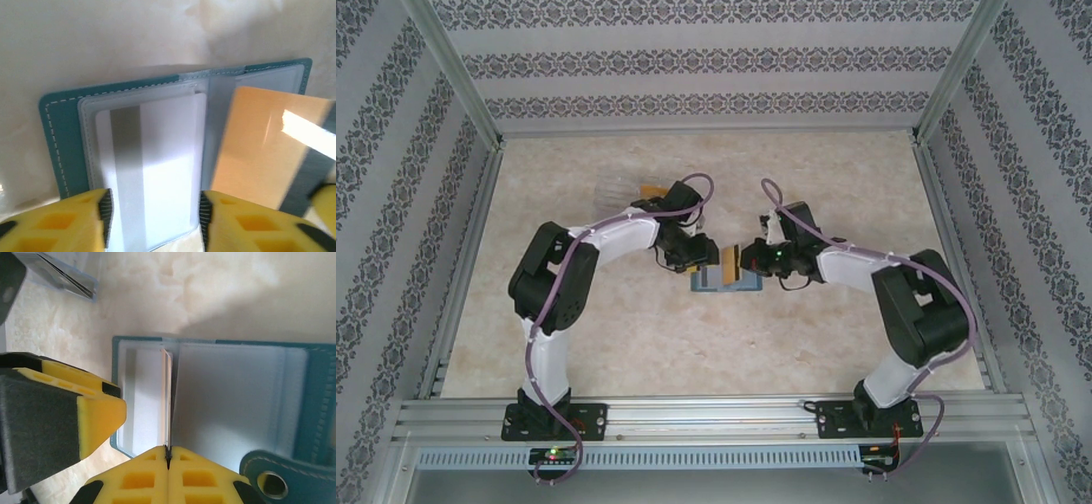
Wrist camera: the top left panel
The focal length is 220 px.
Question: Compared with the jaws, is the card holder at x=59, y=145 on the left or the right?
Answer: left

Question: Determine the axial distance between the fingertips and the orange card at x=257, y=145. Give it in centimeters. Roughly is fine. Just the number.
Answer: 2

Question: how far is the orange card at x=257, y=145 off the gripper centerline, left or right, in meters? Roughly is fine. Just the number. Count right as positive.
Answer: 0.05

